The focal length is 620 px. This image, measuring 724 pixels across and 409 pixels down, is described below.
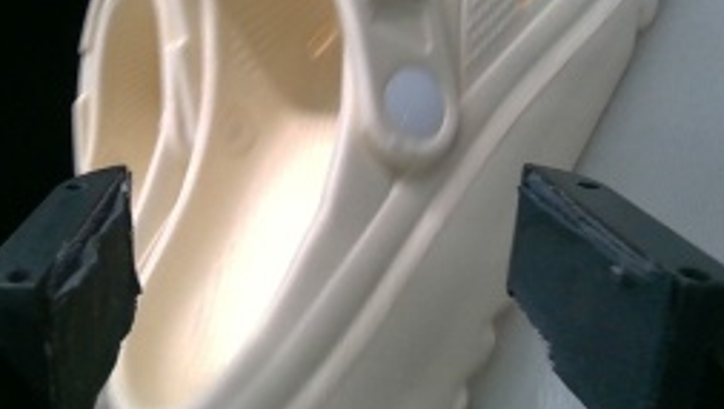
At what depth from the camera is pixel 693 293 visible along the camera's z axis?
7.3 centimetres

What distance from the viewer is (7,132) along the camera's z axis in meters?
0.94

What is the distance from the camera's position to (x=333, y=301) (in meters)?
0.17

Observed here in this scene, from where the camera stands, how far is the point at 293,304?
16.8 centimetres

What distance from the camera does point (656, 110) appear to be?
235mm

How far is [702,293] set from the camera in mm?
73

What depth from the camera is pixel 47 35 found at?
0.90m

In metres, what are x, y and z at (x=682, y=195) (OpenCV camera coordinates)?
(0.103, -0.003, 0.219)

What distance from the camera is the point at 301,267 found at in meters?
0.17

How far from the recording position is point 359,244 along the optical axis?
0.555ft
